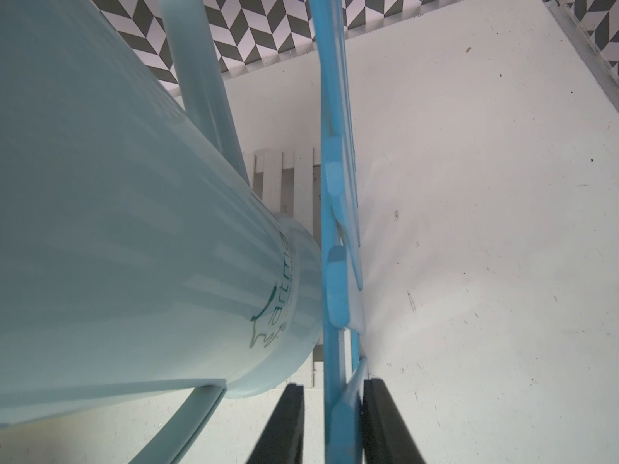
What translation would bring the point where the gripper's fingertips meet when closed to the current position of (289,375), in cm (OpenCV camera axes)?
(-1.9, 5.3, 10.9)

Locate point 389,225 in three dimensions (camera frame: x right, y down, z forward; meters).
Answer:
(0.076, -0.005, 0.252)

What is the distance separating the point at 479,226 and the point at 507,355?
0.330 ft

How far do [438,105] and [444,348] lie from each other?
22.9 centimetres

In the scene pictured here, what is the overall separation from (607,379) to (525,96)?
24.4 centimetres

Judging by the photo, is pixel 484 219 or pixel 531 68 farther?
pixel 531 68

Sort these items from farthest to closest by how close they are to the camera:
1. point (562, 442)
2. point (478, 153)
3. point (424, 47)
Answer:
point (424, 47), point (478, 153), point (562, 442)

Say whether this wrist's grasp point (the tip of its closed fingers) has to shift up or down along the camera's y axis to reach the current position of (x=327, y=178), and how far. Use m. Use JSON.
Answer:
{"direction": "up", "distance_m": 0.068}

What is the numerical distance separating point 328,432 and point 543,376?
0.723ft

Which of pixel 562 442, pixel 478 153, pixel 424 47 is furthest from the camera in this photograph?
pixel 424 47

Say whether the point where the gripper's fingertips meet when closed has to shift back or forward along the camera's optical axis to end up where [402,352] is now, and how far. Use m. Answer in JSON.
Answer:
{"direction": "forward", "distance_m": 0.122}

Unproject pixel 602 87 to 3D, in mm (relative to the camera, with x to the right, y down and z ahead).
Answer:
(287, -132, 264)

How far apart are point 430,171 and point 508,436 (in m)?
0.209

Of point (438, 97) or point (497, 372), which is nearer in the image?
point (497, 372)

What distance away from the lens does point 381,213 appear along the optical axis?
257mm

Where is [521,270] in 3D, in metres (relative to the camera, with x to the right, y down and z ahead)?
(0.177, 0.030, 0.222)

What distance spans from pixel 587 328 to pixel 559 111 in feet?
0.628

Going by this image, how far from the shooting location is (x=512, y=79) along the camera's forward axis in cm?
28.1

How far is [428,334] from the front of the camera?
21.7 cm

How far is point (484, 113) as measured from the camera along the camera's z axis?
27.3 cm

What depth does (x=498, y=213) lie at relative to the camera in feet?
0.786

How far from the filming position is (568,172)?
24.2cm

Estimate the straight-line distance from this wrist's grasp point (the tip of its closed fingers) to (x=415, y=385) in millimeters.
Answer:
152

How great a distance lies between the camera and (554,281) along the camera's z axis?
0.215 meters

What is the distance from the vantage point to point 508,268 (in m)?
0.224

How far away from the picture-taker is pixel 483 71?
0.290m

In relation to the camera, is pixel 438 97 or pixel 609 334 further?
pixel 438 97
